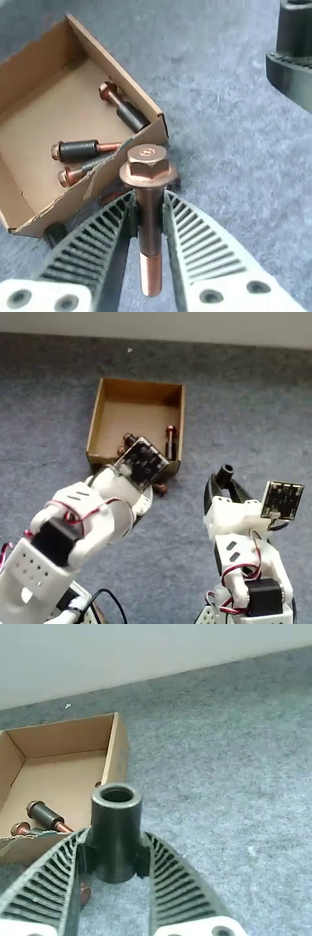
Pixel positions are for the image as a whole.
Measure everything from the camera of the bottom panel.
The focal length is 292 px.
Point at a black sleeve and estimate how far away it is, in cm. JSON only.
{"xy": [115, 832], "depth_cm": 9.9}
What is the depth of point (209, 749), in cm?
32.3
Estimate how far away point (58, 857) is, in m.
0.099
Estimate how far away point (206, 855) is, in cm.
24.2
